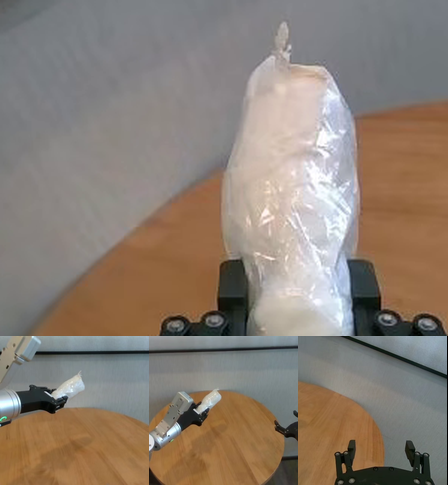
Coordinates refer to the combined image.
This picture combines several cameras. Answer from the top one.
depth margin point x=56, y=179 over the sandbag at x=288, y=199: 32.2 cm
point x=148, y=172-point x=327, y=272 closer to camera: point x=327, y=272
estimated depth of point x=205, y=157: 57.8 cm
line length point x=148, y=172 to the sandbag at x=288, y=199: 38.2 cm
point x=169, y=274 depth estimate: 48.4 cm
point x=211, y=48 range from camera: 54.7 cm
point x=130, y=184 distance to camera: 53.6 cm
